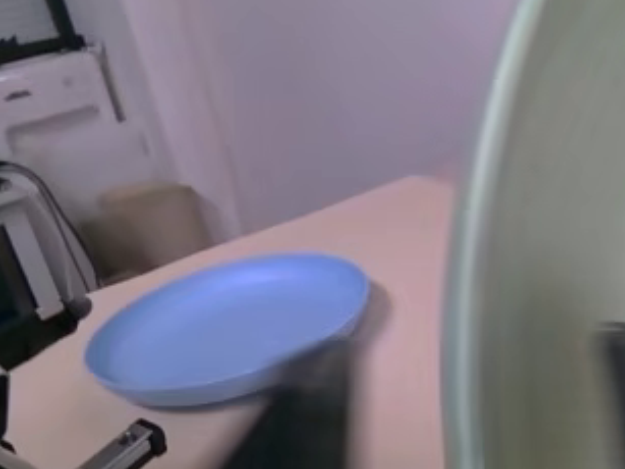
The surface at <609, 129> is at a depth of 11.1 centimetres.
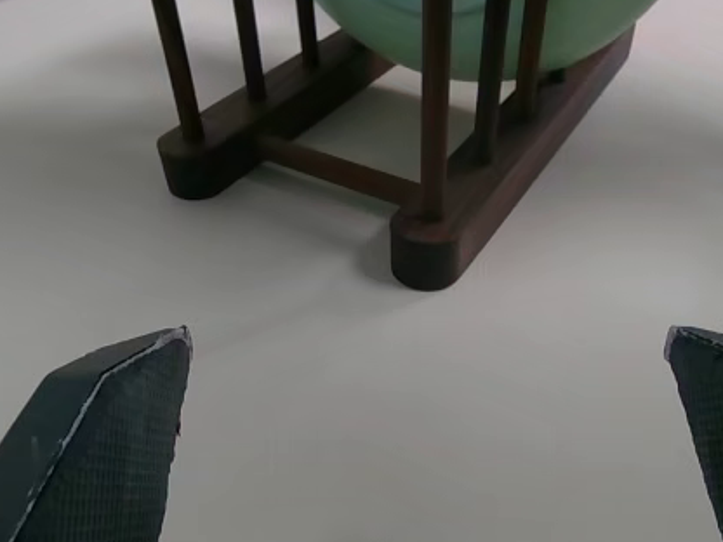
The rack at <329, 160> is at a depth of 23.1 centimetres.
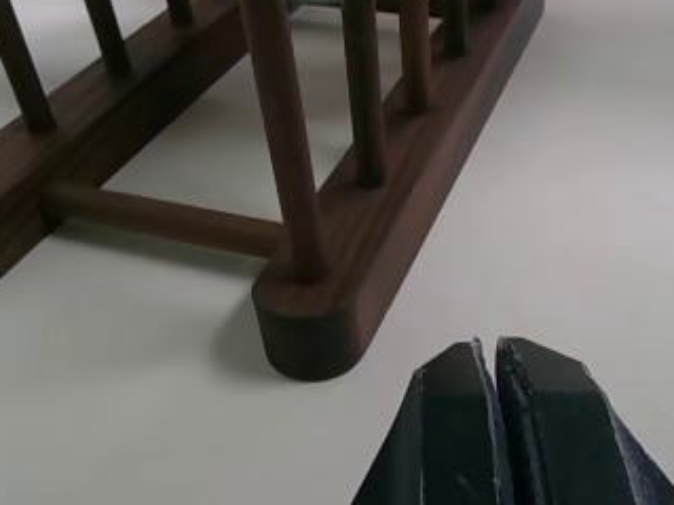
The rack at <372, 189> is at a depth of 20.7 centimetres.
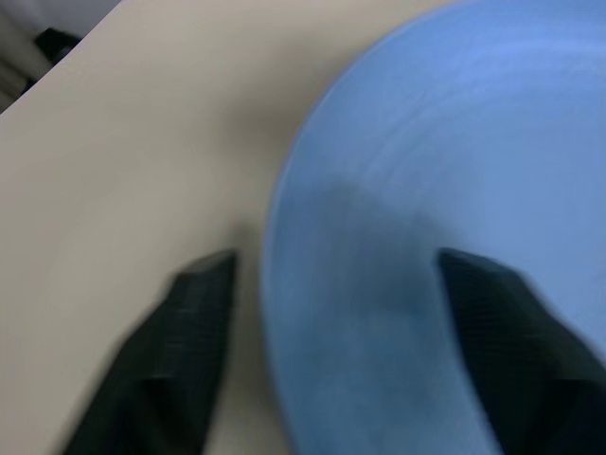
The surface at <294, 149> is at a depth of 11.1 centimetres.
